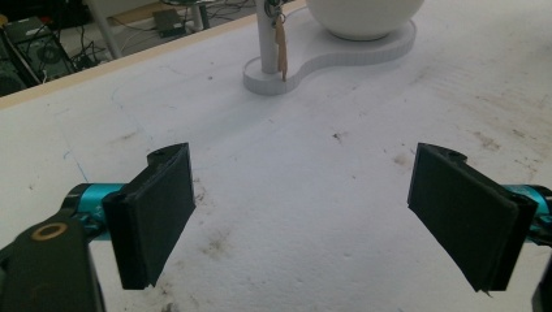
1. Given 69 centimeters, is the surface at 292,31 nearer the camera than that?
Yes.
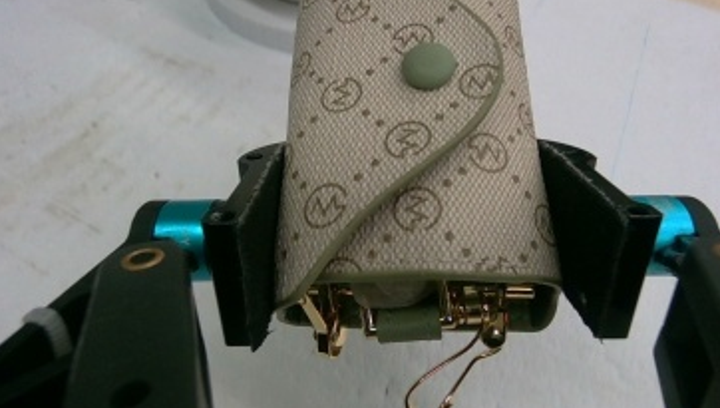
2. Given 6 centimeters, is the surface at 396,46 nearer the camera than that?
No.
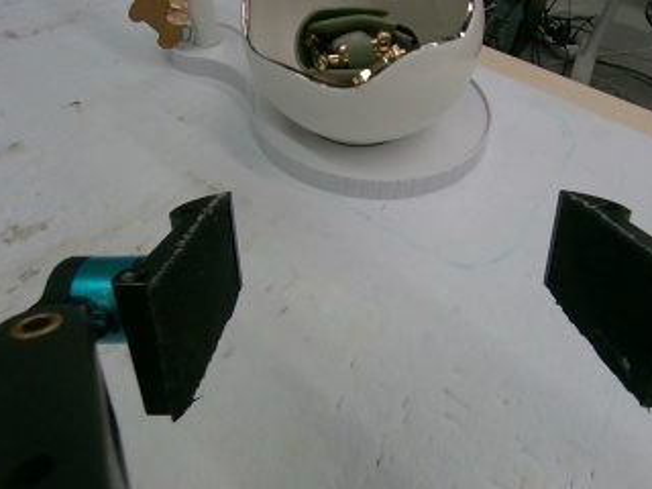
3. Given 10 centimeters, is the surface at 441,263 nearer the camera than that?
No.
